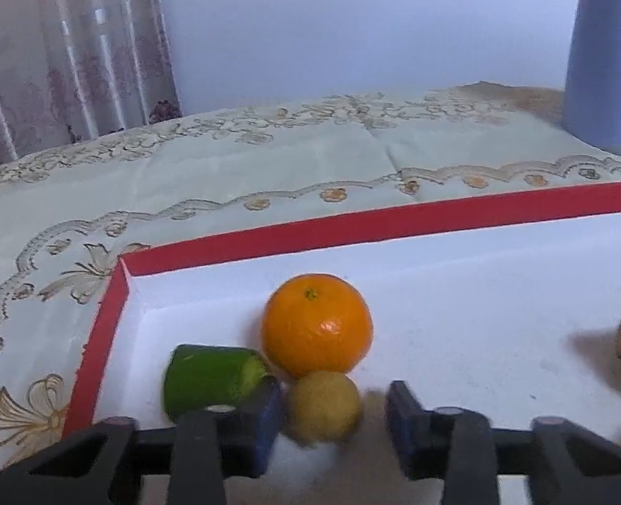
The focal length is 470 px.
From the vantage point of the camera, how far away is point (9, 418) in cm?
17.7

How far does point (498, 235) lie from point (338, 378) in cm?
13.5

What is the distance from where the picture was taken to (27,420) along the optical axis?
0.176 m

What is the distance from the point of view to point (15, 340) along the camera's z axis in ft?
0.732

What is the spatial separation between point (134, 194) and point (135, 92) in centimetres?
91.3

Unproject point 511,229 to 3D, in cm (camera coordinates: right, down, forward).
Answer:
(10.9, -1.4, 23.7)

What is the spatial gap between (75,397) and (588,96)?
465mm

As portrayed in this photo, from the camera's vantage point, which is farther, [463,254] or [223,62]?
[223,62]

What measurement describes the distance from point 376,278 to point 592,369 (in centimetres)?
11.5

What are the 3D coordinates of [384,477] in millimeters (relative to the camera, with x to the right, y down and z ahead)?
(25, 77, 145)

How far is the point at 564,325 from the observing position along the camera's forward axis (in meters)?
0.193

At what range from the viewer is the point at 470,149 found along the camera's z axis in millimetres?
377

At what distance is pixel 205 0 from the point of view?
1.023 meters

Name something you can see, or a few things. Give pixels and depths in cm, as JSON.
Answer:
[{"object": "red tray", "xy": [378, 224], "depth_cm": 23.1}, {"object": "small yellow-brown fruit", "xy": [323, 405], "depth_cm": 14.6}]

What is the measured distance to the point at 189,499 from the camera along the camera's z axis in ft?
0.214

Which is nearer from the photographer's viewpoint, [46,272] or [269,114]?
[46,272]

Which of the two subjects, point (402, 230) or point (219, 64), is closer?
point (402, 230)

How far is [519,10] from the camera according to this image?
0.836 metres
